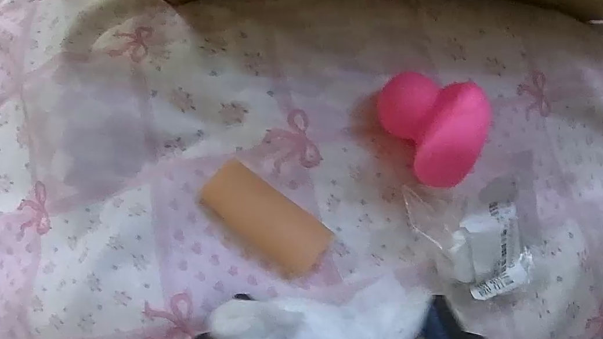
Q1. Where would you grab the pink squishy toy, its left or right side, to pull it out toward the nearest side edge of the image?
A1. right

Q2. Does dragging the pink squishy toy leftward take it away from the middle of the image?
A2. no

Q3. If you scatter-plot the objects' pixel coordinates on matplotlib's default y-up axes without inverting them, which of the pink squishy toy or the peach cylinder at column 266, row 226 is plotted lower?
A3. the pink squishy toy

